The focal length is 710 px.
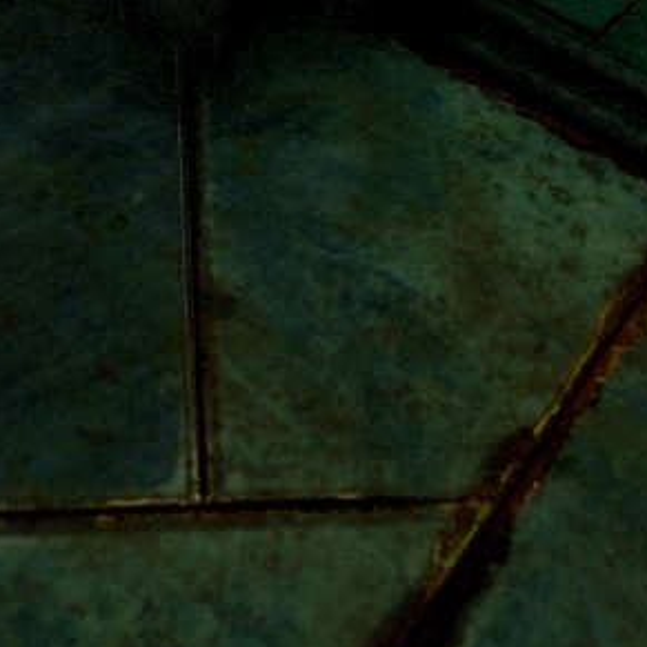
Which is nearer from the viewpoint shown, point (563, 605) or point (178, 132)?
point (563, 605)

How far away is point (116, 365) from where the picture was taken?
1986mm

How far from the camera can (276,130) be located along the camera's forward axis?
257 centimetres

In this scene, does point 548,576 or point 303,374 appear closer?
point 548,576

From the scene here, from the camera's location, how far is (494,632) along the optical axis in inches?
68.3

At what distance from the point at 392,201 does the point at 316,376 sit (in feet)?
2.44

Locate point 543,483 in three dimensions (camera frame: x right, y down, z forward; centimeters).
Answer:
(59, 42, 195)

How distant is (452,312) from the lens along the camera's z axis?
2214 millimetres

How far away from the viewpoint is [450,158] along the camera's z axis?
2.59 meters

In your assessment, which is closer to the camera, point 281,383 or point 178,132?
point 281,383

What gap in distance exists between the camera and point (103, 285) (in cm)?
212

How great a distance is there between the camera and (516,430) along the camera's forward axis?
2024 millimetres

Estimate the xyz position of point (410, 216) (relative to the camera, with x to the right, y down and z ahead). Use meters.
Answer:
(0.29, -0.37, 2.41)

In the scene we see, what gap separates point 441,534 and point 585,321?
856 mm

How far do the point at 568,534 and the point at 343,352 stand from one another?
2.49 ft

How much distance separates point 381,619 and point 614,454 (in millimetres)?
805

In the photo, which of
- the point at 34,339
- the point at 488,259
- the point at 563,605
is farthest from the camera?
the point at 488,259

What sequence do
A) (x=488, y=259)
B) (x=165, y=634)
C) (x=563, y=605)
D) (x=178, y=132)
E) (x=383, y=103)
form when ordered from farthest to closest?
1. (x=383, y=103)
2. (x=178, y=132)
3. (x=488, y=259)
4. (x=563, y=605)
5. (x=165, y=634)

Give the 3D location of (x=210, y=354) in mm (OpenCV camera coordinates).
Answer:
(-328, 84, 2039)

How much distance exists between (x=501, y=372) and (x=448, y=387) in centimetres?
18

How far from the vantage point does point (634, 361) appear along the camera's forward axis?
2193 millimetres

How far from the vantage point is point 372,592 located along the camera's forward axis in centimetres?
175

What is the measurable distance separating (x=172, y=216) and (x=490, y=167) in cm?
116
